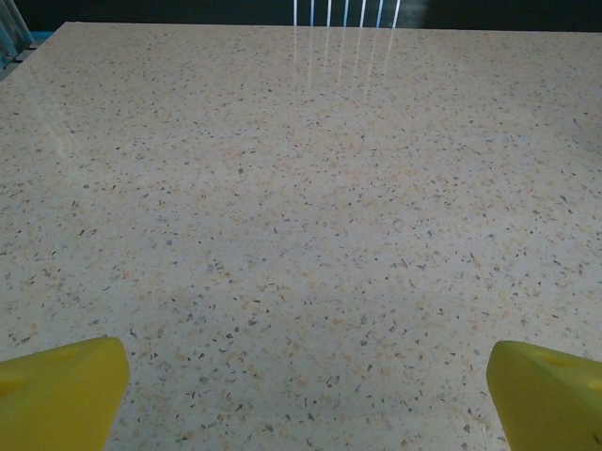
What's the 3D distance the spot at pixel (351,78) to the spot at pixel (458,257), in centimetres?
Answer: 20.3
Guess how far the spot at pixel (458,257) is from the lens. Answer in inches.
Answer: 8.0
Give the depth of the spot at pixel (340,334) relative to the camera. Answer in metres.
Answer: 0.173
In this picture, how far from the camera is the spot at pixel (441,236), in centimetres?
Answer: 21.3
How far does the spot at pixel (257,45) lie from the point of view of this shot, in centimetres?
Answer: 37.2
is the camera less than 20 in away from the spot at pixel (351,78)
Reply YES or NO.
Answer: YES
